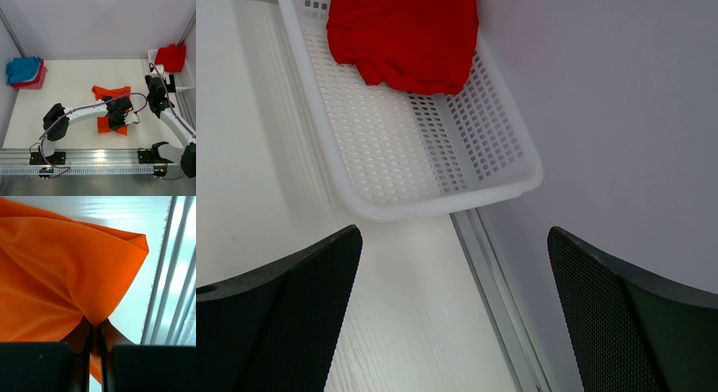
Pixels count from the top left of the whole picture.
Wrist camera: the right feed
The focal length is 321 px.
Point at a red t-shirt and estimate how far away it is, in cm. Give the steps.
Location: (404, 42)
Edge pixels: (329, 47), (475, 47)
Span in pixels = 475 − 329 = 146 px
Real span ≈ 19.3 cm
Depth = focal length × real span ÷ span in pixels = 321 × 19.3 ÷ 146 = 42.4 cm
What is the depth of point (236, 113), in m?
0.336
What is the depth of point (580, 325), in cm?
11.2
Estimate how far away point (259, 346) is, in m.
0.075
